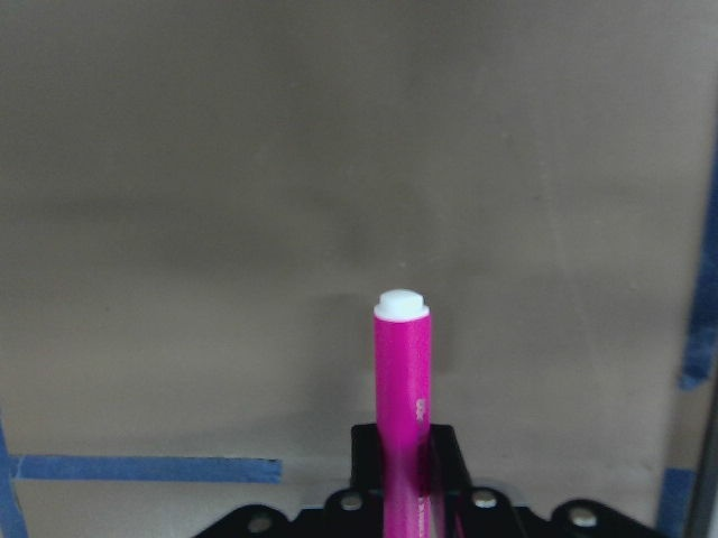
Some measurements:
**Question:** Is the spot at pixel (x=461, y=360) more than 10 centimetres from where the picture was taken? (yes/no)
**Answer:** yes

**Question:** depth from camera for the spot at pixel (x=305, y=503)
Give it in centimeters. Tell me briefly.
**Answer:** The depth is 11.4 centimetres.

**Question:** Find the depth of the spot at pixel (x=239, y=452). Give it in centimeters. Tell me briefly.
**Answer:** 18.4 centimetres from the camera.

